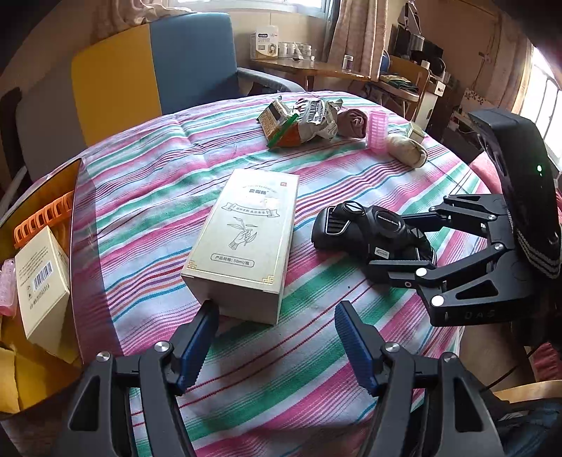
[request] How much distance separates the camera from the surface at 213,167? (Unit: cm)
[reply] 24.7 centimeters
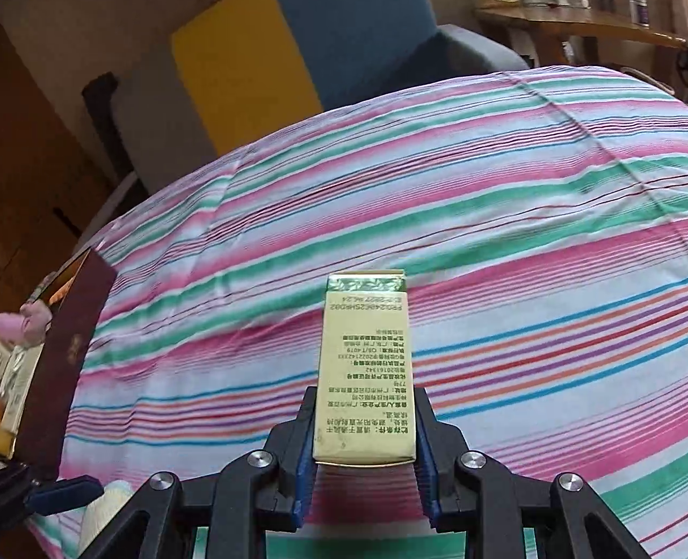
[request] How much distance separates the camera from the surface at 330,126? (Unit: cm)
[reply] 35.8 centimeters
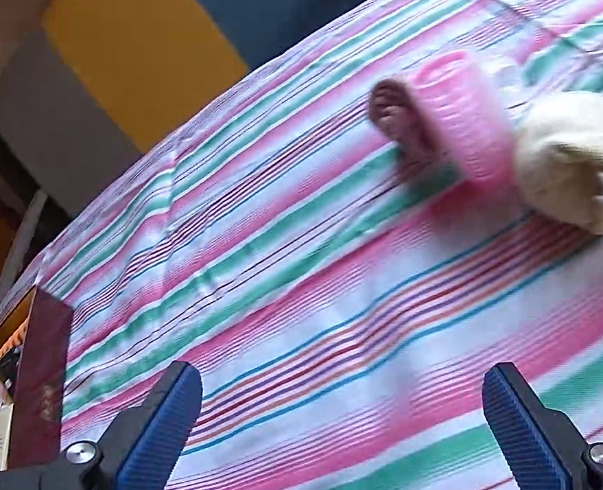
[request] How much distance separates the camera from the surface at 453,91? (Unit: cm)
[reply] 16.9 centimeters
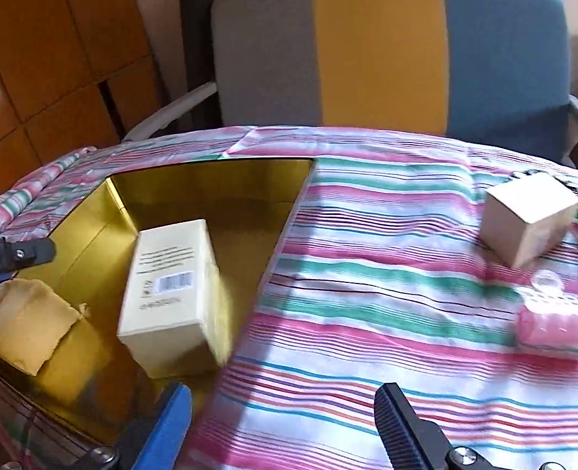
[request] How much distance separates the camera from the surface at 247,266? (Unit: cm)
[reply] 28.2 centimeters
